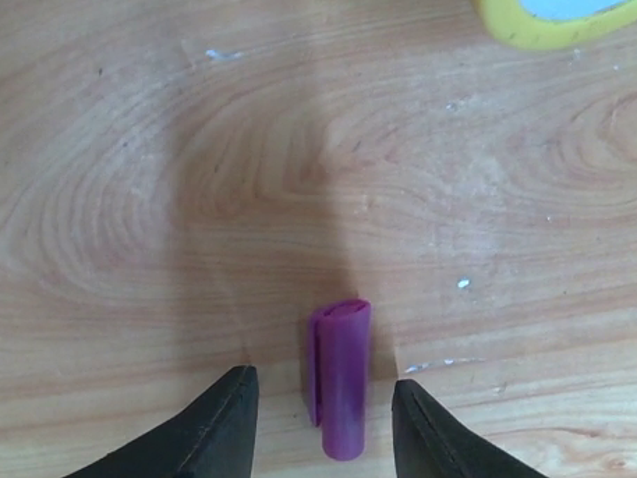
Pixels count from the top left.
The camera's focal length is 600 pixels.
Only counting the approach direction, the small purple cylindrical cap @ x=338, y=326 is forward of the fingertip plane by 0.6 cm.
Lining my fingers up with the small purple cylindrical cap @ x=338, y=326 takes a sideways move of 0.3 cm to the right.
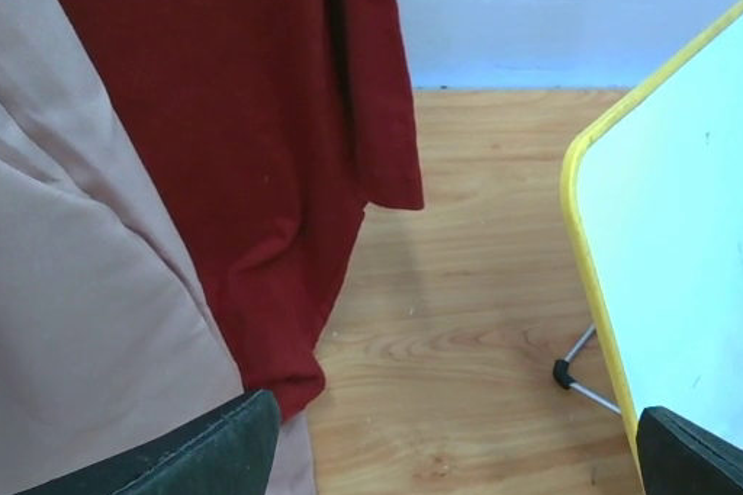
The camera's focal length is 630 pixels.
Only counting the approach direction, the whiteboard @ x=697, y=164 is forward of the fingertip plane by 21.0 cm.
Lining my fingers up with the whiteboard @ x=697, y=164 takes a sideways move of 12.7 cm to the right.
